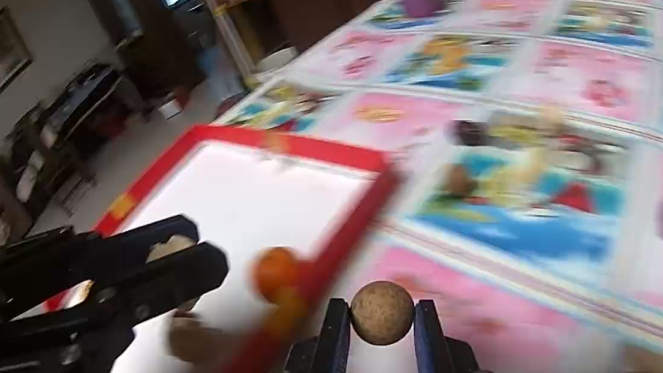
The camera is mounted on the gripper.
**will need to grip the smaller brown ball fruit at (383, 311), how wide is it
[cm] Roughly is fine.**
Something like 2 cm.

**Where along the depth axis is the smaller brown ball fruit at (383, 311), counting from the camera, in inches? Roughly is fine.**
It's about 4 in away.

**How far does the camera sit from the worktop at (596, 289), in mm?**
Maybe 167 mm.

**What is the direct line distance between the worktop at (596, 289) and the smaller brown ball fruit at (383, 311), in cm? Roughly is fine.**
Close to 12 cm.

